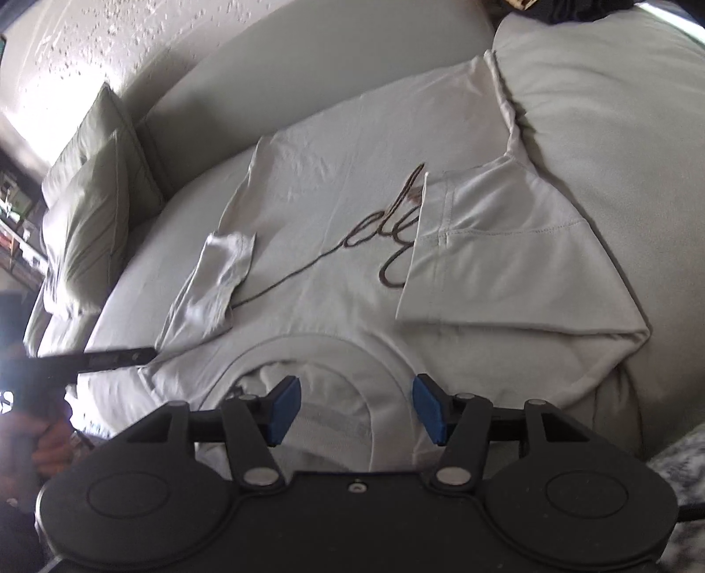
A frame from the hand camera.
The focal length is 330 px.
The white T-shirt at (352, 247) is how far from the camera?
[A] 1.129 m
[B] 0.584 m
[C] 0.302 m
C
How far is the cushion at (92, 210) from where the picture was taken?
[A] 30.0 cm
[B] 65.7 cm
B
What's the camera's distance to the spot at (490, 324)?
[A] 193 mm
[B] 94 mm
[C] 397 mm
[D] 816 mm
A
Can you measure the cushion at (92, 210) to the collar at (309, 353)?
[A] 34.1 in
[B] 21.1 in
A
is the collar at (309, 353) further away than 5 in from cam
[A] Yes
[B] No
A
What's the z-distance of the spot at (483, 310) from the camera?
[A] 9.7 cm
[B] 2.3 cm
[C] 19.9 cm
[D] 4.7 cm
C
